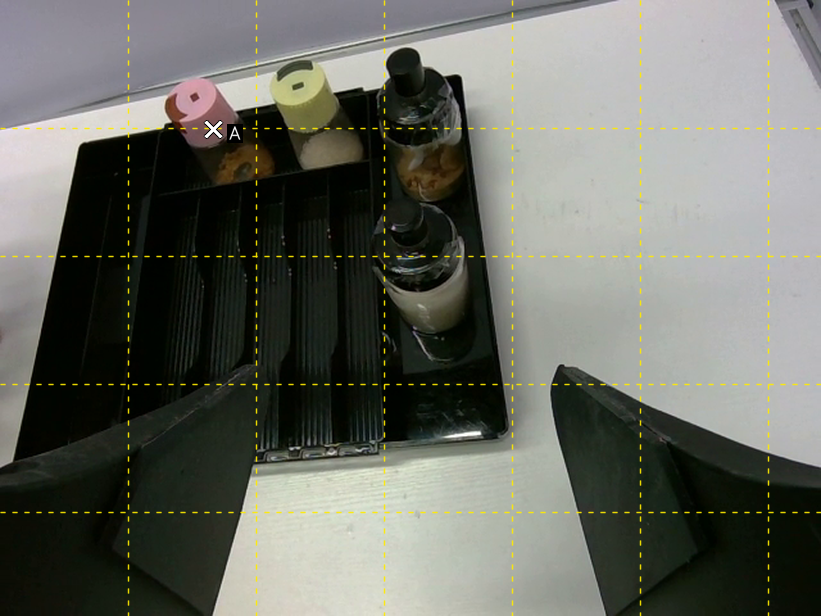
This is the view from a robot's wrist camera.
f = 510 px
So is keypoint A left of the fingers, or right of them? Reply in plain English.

Hmm, left.

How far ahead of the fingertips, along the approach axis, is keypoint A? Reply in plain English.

Keypoint A: 30.8 centimeters.

